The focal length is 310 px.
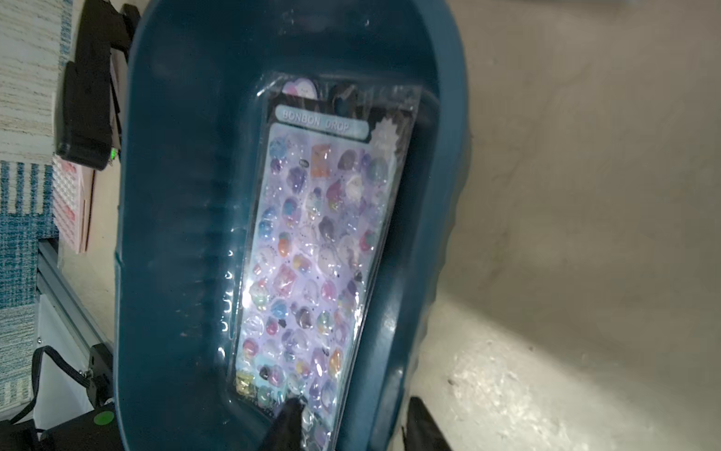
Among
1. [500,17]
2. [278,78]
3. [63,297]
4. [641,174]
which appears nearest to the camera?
[641,174]

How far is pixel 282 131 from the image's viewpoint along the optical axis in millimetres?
180

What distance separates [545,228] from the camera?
12.3 centimetres

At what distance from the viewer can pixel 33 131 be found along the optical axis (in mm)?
401

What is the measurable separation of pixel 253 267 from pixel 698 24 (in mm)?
218

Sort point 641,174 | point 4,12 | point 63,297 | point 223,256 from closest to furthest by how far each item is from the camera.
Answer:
point 641,174 < point 223,256 < point 4,12 < point 63,297

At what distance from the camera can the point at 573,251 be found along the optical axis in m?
0.12

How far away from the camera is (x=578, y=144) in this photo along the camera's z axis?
11.8 centimetres

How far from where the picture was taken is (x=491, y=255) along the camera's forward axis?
5.24 inches

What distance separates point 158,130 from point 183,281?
0.09 m

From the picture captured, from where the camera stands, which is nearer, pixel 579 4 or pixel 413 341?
pixel 413 341

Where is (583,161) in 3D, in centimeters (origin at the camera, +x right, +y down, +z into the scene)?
(8.1, -2.1, 11.7)

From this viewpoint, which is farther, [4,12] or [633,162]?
[4,12]

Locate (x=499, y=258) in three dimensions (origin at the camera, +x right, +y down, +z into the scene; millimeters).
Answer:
(58, 13, 132)

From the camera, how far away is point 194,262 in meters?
0.20

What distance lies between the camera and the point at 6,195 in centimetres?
40.0

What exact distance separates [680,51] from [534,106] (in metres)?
0.04

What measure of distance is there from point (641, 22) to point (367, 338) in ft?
0.51

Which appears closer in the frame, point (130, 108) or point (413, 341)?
point (413, 341)

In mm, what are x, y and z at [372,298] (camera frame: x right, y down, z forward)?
(6, 35, 158)

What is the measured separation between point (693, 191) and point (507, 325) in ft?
0.24

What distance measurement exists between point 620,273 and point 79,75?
31.2 centimetres

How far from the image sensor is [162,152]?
0.17 meters
